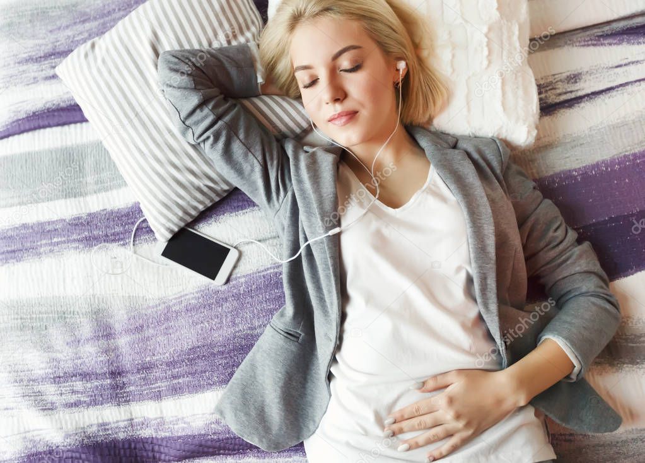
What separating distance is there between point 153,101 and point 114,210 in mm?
315

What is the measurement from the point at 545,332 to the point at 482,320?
144 millimetres

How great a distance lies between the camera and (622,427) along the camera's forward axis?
1.21 m

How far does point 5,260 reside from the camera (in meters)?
1.33

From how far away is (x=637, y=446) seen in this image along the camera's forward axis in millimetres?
1213

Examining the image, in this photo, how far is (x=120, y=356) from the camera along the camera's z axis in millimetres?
1285

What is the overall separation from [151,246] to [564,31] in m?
1.25

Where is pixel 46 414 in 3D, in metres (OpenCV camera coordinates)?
(-0.69, 0.46, 1.27)

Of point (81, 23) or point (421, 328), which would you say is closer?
point (421, 328)

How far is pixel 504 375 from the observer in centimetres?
110

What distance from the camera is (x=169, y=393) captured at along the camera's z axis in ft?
4.15

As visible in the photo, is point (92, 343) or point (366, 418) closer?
point (366, 418)

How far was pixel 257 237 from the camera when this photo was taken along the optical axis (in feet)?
4.31

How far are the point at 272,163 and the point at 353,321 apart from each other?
41 centimetres

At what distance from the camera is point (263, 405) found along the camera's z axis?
1.18 m

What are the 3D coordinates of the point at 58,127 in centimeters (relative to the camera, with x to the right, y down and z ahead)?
(-73, -29, 140)

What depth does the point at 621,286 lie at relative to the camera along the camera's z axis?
4.09ft

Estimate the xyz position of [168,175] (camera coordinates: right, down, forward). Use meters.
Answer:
(-0.38, -0.14, 1.25)

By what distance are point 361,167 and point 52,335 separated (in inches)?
35.1

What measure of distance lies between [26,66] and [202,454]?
1154 millimetres
